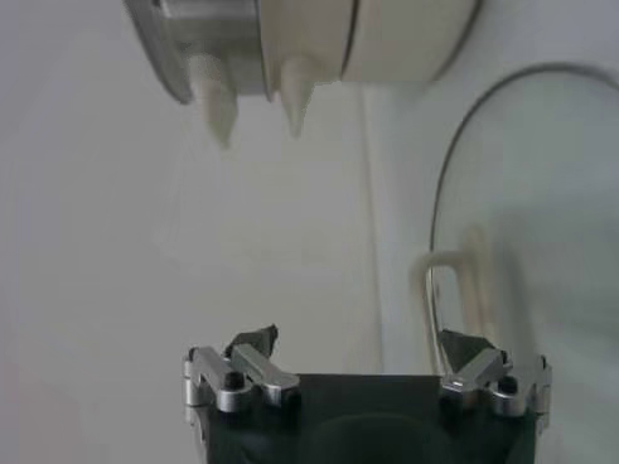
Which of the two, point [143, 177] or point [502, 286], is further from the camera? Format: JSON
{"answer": "point [143, 177]"}
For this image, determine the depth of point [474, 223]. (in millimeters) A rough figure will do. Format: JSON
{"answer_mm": 280}
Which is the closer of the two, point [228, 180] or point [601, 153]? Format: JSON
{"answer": "point [601, 153]"}
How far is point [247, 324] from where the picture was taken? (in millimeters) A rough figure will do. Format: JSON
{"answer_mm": 613}
